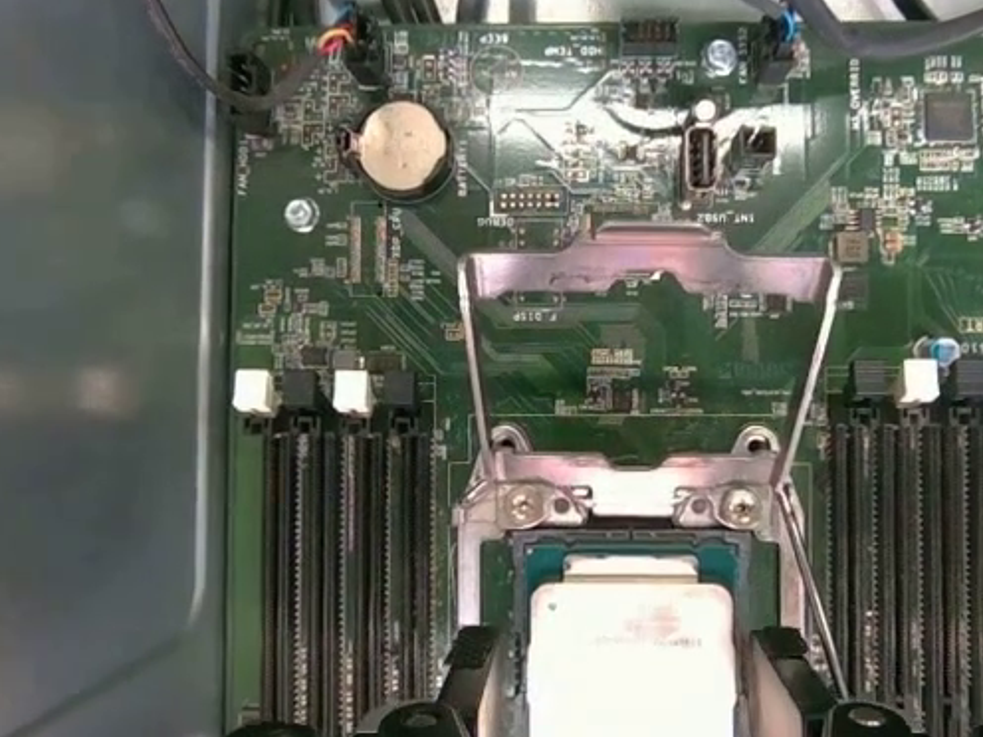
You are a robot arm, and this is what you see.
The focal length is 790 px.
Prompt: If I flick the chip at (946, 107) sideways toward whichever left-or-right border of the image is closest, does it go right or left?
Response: right

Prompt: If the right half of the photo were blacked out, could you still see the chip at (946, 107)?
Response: no

